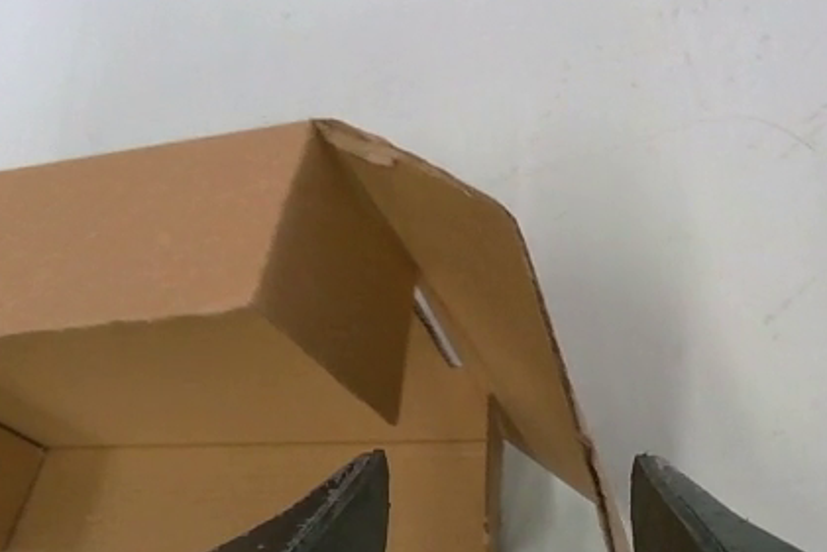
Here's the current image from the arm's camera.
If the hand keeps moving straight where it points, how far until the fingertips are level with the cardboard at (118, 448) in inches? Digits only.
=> 5.2
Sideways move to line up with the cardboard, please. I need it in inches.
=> left: 7.6
